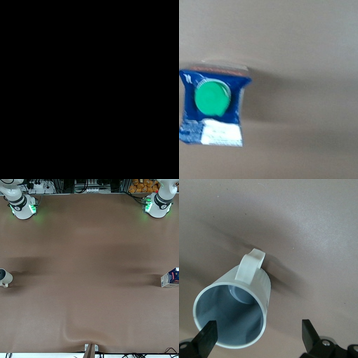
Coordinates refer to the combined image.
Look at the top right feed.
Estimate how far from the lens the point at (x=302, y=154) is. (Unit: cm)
about 48.5cm

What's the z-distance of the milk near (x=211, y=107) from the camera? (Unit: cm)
about 24.8cm

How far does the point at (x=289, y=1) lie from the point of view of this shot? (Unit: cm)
about 44.5cm

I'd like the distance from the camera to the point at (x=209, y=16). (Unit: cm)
about 43.3cm

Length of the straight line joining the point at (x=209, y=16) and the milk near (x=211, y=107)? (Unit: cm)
about 23.0cm

